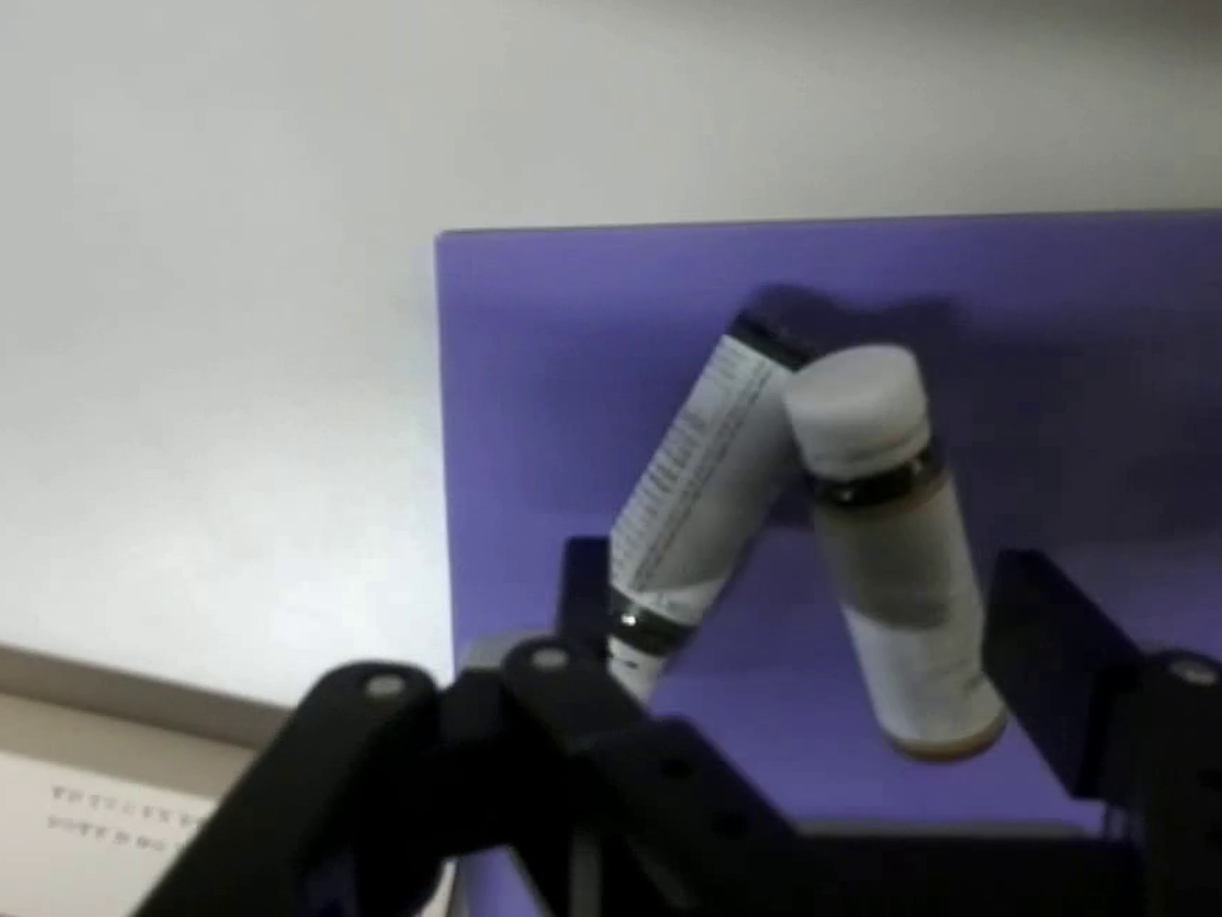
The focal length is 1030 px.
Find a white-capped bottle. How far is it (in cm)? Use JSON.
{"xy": [871, 454], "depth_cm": 16.7}
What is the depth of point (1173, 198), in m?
0.19
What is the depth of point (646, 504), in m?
0.20
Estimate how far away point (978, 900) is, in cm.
8.8
